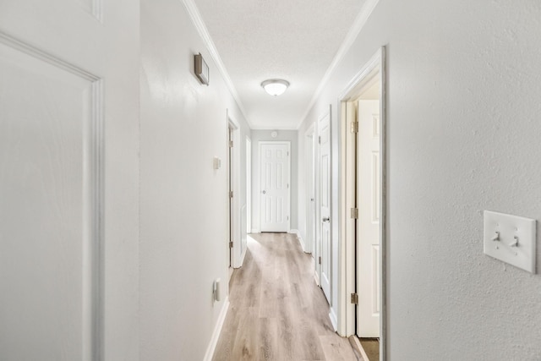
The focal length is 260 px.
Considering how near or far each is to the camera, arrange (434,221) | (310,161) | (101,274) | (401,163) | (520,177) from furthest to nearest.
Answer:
(310,161)
(401,163)
(434,221)
(520,177)
(101,274)

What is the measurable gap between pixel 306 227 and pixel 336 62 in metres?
2.87

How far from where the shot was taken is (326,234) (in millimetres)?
2795

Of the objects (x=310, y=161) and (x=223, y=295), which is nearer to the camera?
(x=223, y=295)

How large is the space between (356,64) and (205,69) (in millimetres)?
1020

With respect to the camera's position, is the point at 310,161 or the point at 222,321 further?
the point at 310,161

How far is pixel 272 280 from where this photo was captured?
3.39 metres

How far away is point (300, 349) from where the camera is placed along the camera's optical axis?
2.06 meters

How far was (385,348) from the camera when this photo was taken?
1.35m

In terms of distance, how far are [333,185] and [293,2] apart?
1.49 m

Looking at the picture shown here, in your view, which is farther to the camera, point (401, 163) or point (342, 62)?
point (342, 62)

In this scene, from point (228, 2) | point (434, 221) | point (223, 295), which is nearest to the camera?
point (434, 221)

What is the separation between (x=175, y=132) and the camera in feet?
4.40

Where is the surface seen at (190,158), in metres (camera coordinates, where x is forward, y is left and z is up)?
(1.58, 0.48, 0.13)

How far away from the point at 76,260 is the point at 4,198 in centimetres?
16

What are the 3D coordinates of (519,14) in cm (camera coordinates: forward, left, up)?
(63, -59, 39)

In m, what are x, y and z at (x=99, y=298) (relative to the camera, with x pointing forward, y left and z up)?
(0.48, 0.31, -0.21)

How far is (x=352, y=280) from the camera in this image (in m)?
2.18

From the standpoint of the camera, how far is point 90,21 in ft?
1.50

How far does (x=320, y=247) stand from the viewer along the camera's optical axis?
3.16 m

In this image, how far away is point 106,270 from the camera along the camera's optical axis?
1.63ft

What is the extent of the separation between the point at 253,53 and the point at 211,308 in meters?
2.10

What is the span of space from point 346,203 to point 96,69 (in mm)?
1969
